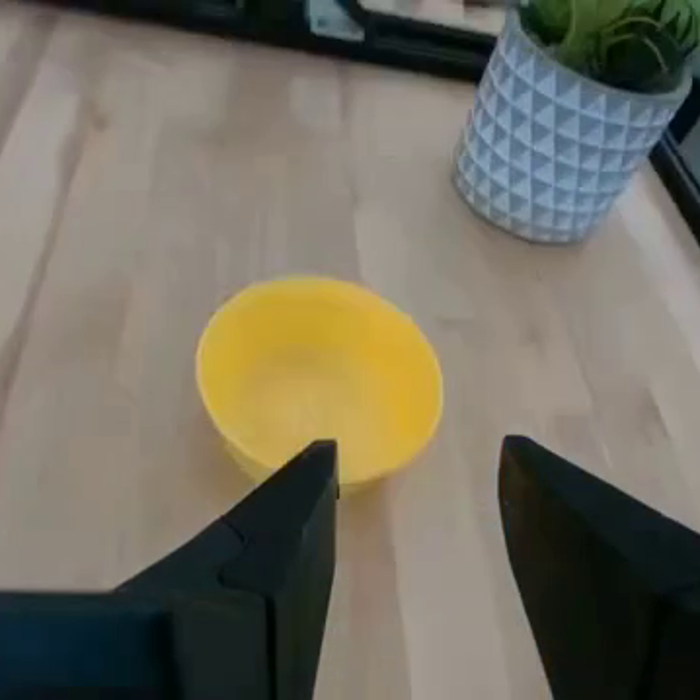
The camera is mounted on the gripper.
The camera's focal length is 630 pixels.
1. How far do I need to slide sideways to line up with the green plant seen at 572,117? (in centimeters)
I'd say 12.7 centimeters right.
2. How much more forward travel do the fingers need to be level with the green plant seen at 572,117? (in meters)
About 0.330 meters.
